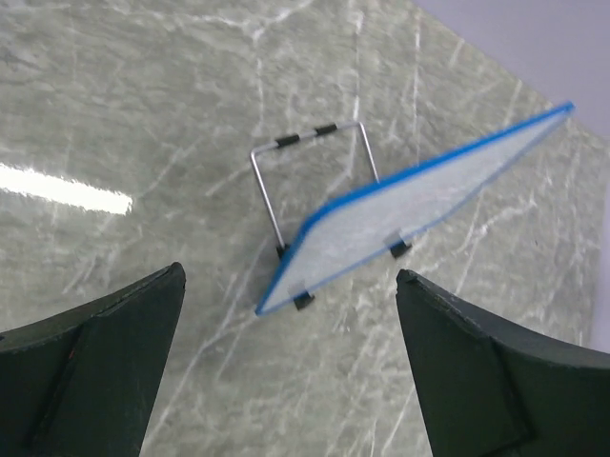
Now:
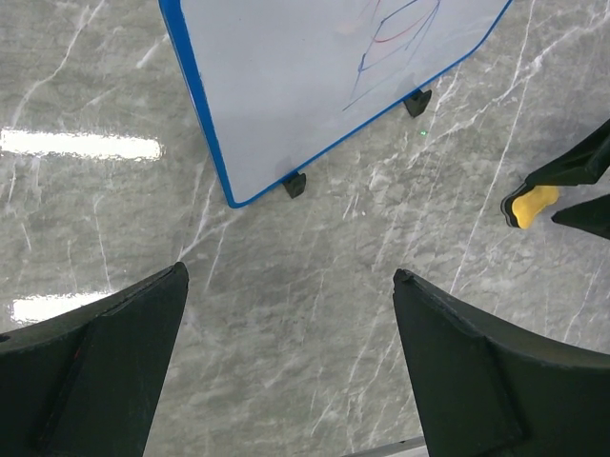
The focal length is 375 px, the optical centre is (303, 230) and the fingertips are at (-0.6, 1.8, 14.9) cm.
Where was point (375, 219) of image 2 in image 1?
[356, 335]
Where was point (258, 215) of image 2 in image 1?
[269, 321]
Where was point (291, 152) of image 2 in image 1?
[306, 276]
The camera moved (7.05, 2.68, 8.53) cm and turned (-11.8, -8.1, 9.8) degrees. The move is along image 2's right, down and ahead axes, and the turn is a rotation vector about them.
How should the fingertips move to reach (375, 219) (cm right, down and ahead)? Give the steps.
In image 1: (356, 335)
Lens distortion: small
Corrected for the turn = (356, 335) rotated by (11.8, 8.1, -9.8) degrees = (420, 243)
Parallax in x = 420 − 375 = 45 px
Pixels from centre = 420 − 303 = 117 px
Depth = (focal length × move right − pixels from centre × move ahead) / parallax = (375 × 7.05 − 117 × 8.53) / 45 = (2643.75 − 998.01) / 45 = 1645.74 / 45 = 36.6 cm
Right of the camera = (x − centre x) × depth / focal length = (375 − 303) × 36.6 / 375 = 7.0 cm
Down from the camera = (y − centre y) × depth / focal length = (219 − 230) × 36.6 / 375 = -1.1 cm
From the fingertips = (right, down, depth) − fingertips = (7.0, -1.1, 36.6) − (-0.6, 1.8, 14.9) = (7.6, -2.9, 21.7) cm
Is that point where the fingertips would close? no
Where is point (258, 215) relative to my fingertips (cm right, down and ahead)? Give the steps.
In image 1: (269, 321)
Lens distortion: small
Corrected for the turn = (269, 321) rotated by (11.8, 8.1, -9.8) degrees = (331, 242)
Parallax in x = 331 − 258 = 73 px
Pixels from centre = 331 − 303 = 28 px
Depth = (focal length × move right − pixels from centre × move ahead) / parallax = (375 × 7.05 − 28 × 8.53) / 73 = (2643.75 − 238.84) / 73 = 2404.91 / 73 = 32.9 cm
Right of the camera = (x − centre x) × depth / focal length = (258 − 303) × 32.9 / 375 = -3.9 cm
Down from the camera = (y − centre y) × depth / focal length = (215 − 230) × 32.9 / 375 = -1.3 cm
From the fingertips = (right, down, depth) − fingertips = (-3.9, -1.3, 32.9) − (-0.6, 1.8, 14.9) = (-3.3, -3.1, 18.0) cm
Is that point where the fingertips would close? no
